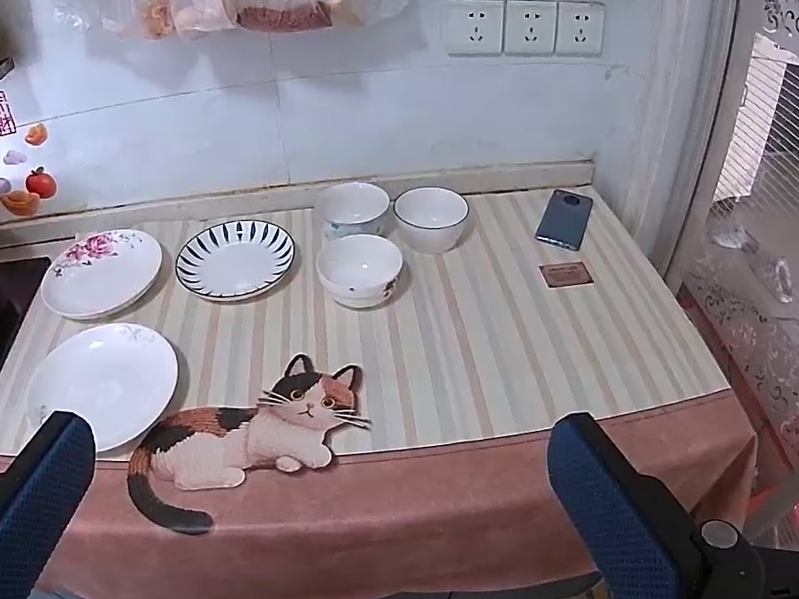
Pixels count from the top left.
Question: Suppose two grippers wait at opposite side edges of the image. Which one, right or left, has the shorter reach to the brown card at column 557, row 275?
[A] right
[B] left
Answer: [A] right

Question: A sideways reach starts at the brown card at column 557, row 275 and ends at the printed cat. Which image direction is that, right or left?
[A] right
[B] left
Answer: [B] left

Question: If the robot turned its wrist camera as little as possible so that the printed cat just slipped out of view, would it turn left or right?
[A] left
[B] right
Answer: [B] right

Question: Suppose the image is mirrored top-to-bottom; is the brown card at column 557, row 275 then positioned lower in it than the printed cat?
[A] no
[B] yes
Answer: [B] yes

